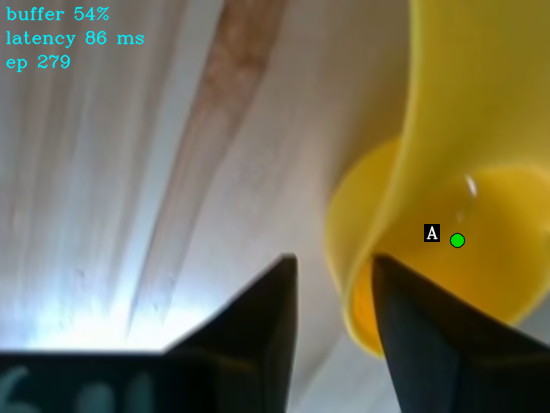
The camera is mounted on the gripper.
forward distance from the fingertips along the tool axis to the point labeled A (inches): 1.2
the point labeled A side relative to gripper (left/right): right
